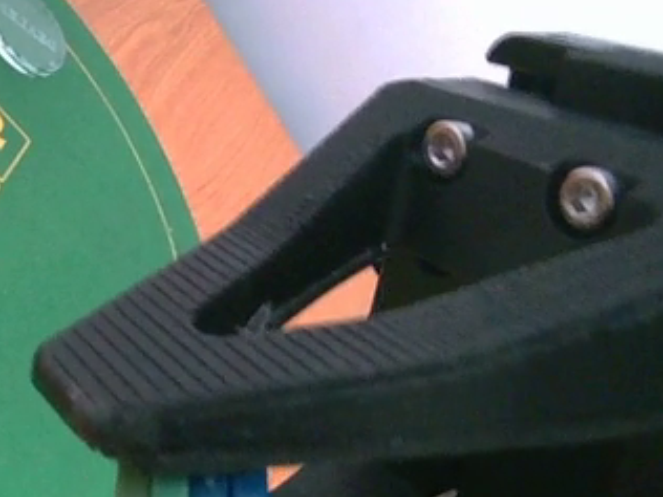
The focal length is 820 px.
Find the distance between the spot at (x=311, y=168) and the camera. No need to be exact.

Approximately 11 centimetres.

Tell me how far into the scene the spot at (x=322, y=435) sits, measured from the camera. No need to be exact.

Somewhere near 7 centimetres.

How much farther from the camera is the spot at (x=55, y=437) than the spot at (x=145, y=378)? No need to be exact.

By about 31 centimetres.

Check if the spot at (x=286, y=5) is closer to camera than the spot at (x=599, y=447). Yes or no?

No

The spot at (x=391, y=277) closer than 22 centimetres to the lens? Yes or no?

Yes

How far is the spot at (x=311, y=168) from the spot at (x=391, y=277)? No need to be exact.

approx 4 centimetres

